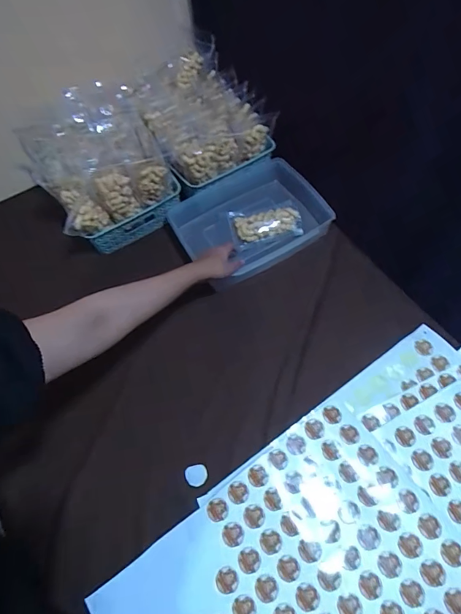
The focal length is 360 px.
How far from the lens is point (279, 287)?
72.2 centimetres

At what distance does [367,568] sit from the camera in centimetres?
50.0

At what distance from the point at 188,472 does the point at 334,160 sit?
2.533 ft

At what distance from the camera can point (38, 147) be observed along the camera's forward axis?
77.0 cm

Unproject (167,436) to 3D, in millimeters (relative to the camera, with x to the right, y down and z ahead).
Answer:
(-110, 227, 631)

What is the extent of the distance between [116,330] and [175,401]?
0.232m

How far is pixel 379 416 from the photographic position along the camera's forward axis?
59.7 centimetres

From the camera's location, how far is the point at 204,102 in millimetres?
810

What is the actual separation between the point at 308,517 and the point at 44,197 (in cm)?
87.0

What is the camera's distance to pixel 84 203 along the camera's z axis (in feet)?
2.330

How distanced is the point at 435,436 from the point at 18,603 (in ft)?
2.232

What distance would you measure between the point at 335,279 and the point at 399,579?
491 millimetres

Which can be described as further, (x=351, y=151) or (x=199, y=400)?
(x=351, y=151)

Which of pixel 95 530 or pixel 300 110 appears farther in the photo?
pixel 300 110

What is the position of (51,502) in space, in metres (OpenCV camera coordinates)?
(-0.293, 0.319, 0.590)

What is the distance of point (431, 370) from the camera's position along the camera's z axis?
24.53 inches

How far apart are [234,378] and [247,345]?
0.062 meters

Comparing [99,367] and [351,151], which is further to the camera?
[351,151]

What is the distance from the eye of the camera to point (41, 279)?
1.072 metres

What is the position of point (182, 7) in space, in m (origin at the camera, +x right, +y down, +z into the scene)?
(-0.081, -0.505, 0.609)

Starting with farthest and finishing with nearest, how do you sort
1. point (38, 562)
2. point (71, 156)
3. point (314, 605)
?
point (71, 156) > point (38, 562) > point (314, 605)

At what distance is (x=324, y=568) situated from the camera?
0.504m

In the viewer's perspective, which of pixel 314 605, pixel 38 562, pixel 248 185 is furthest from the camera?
pixel 248 185
